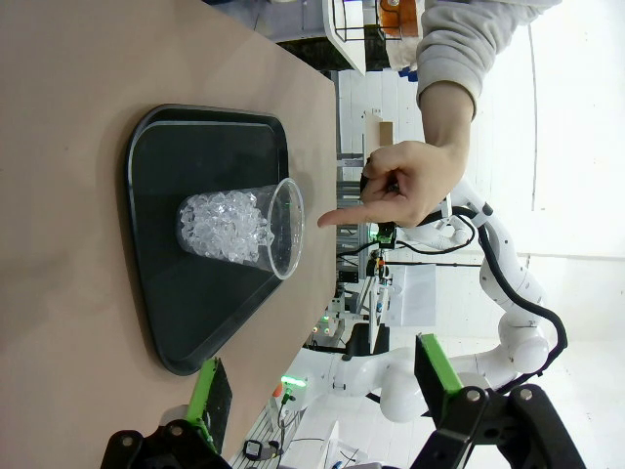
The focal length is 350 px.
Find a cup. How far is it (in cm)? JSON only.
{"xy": [250, 227], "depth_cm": 28.9}
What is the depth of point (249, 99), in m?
0.427
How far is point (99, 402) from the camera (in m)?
0.236
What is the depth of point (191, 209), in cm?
31.1
